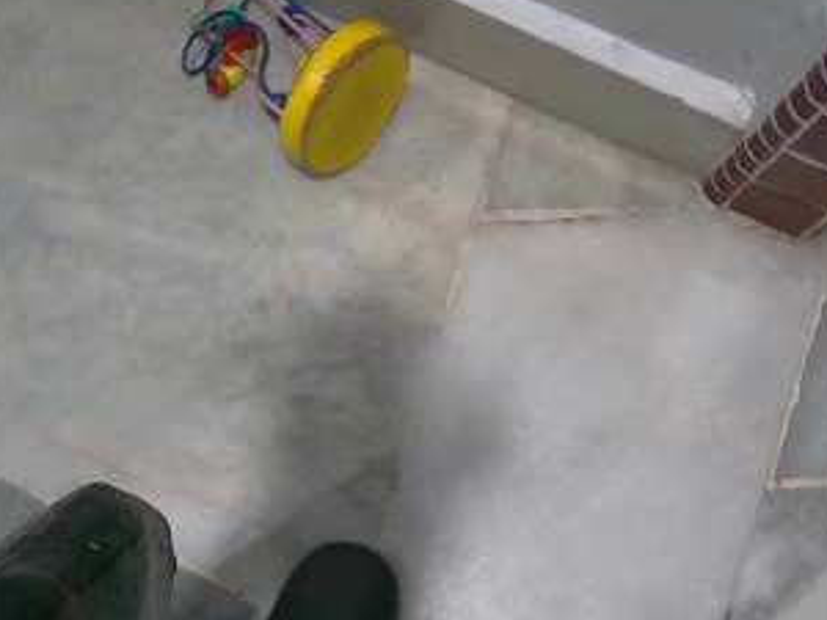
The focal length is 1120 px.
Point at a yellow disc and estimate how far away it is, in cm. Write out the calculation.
Position in the image: (348, 89)
Opposite edges: (306, 171), (380, 23)
Size in pixels = sqrt((380 - 306)^2 + (171 - 23)^2) = 165 px
True size ≈ 8.5 cm
Depth = focal length * true size / size in pixels = 1120 * 8.5 / 165 = 57.7 cm
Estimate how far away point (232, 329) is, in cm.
63.6
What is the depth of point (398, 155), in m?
0.642
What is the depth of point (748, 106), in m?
0.558
